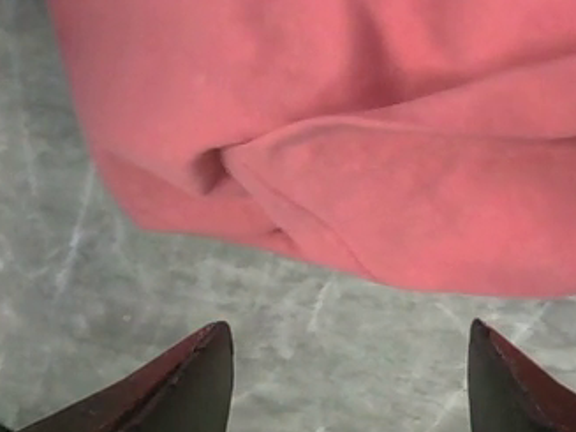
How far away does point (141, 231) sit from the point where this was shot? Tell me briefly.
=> I'd say 34.8 cm.
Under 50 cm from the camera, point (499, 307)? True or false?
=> True.
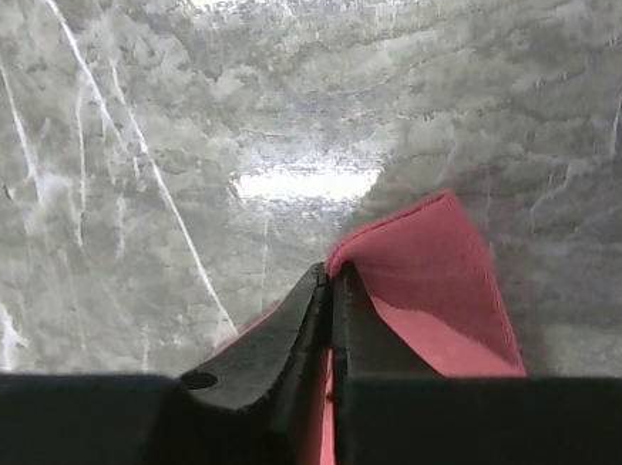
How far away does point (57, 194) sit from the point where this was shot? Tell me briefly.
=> I'd say 18.6 cm.
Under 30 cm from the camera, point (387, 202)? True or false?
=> True.
